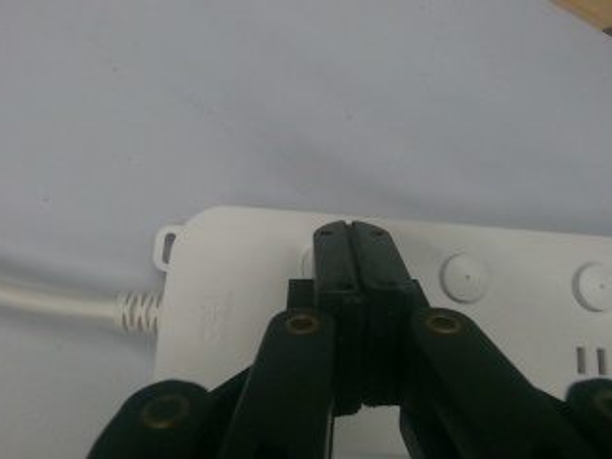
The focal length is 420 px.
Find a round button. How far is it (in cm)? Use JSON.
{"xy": [465, 276], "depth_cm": 12.8}
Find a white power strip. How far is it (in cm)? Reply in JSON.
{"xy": [490, 287], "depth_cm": 12.8}
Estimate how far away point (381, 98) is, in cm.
17.4
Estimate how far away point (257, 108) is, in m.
0.170
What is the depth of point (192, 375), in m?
0.117
